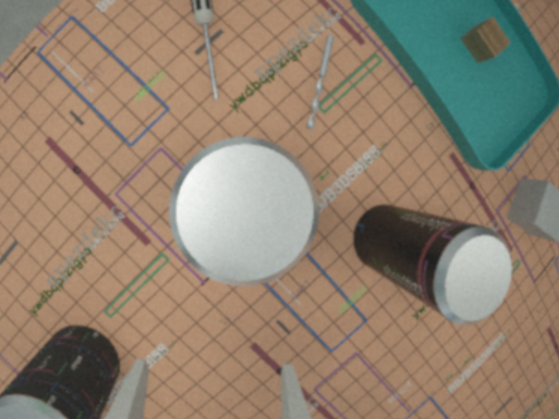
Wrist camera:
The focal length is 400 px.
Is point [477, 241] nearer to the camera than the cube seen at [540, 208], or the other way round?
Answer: Point [477, 241]
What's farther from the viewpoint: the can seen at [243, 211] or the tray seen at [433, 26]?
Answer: The tray
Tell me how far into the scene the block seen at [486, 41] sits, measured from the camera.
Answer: 293 mm
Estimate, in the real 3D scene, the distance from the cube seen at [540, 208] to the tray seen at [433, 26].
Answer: 178 mm
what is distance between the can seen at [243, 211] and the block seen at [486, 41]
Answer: 261 mm
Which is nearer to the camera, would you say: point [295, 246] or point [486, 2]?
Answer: Point [295, 246]
